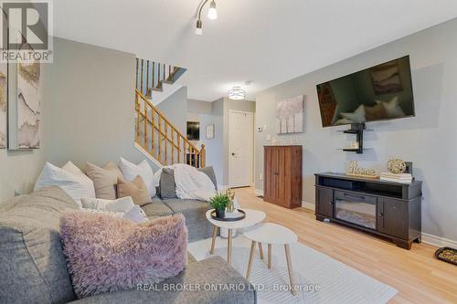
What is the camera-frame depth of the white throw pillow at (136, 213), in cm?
121.2
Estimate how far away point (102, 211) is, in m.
1.215
